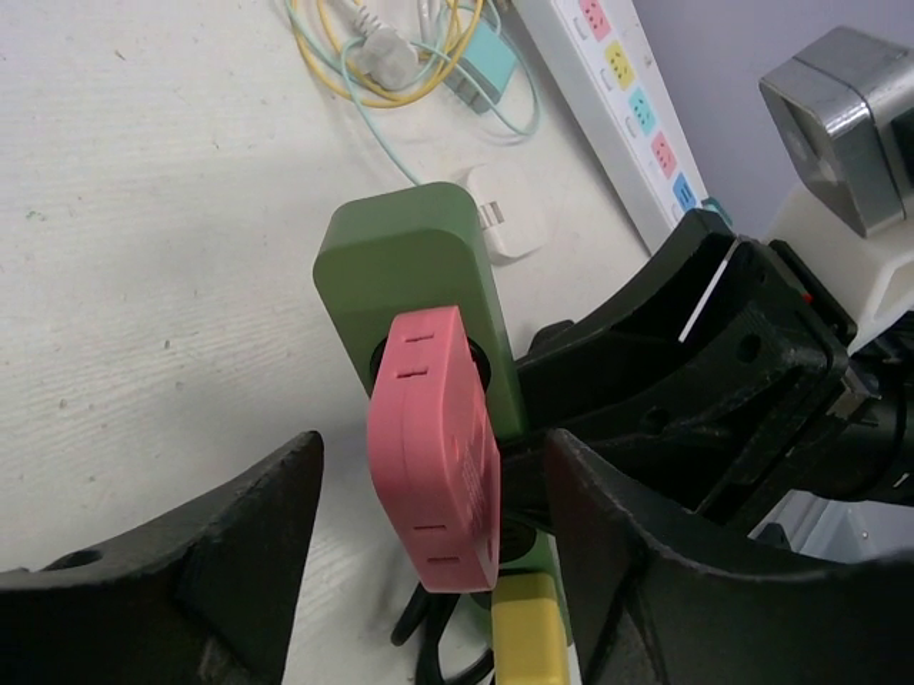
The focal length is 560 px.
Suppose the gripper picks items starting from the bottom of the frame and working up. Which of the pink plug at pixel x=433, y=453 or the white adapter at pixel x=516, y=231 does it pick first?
The pink plug
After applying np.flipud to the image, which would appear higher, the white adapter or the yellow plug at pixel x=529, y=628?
The yellow plug
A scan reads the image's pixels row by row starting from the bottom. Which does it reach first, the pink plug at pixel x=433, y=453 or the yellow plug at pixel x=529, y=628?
The yellow plug
